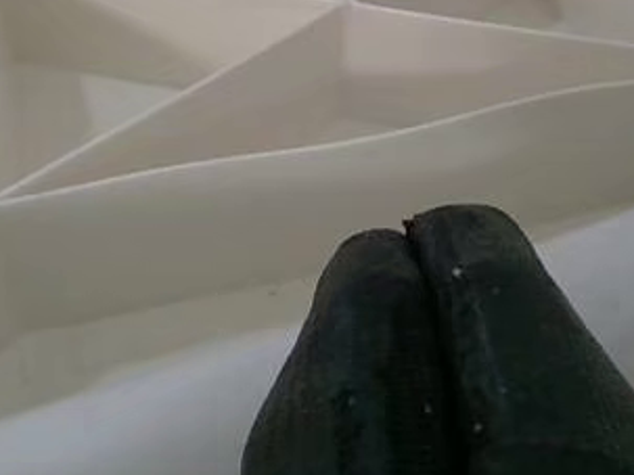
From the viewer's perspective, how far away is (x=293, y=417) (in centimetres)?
6.7

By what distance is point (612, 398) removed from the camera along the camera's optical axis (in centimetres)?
6.4

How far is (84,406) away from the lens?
136mm

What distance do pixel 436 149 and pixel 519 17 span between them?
8.8cm

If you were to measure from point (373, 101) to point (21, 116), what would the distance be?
0.085 m

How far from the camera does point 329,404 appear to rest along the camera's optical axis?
0.065 meters

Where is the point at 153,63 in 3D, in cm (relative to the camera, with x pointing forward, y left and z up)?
(21.9, 4.1, 4.5)

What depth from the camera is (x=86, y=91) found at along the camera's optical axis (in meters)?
0.222

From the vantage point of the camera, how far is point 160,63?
0.219 metres

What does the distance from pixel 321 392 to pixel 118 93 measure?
17.0 centimetres

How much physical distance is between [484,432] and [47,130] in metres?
0.169

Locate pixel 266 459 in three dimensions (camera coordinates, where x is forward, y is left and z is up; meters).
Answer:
(0.067, 0.004, -0.017)

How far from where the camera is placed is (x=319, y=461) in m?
0.062

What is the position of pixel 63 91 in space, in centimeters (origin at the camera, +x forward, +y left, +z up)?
(22.1, 6.5, 3.8)

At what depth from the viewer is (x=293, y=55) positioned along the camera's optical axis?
192 millimetres

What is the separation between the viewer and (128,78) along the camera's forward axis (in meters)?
0.225
